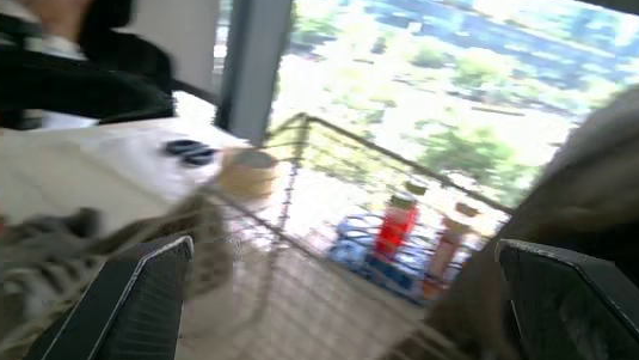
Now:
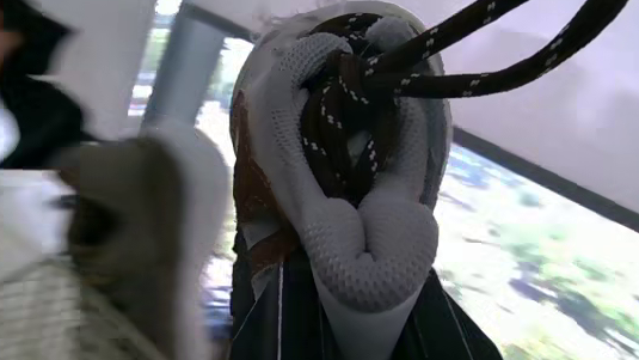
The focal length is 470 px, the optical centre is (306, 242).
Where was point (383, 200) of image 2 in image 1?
moved
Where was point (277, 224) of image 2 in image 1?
moved
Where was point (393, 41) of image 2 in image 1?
moved
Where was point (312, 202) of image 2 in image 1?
moved
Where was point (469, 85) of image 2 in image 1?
moved
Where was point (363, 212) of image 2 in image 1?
moved
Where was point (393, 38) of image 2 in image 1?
moved
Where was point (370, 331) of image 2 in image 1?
moved
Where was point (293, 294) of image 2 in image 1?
on the gripper
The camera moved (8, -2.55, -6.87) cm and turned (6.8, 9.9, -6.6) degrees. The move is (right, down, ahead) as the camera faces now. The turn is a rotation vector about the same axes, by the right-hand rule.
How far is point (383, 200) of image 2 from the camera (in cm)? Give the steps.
In image 1: it moved, so can't triangulate
Depth ~ 7.3 cm
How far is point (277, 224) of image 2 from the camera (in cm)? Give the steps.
In image 1: it moved, so can't triangulate
Depth ~ 8.6 cm
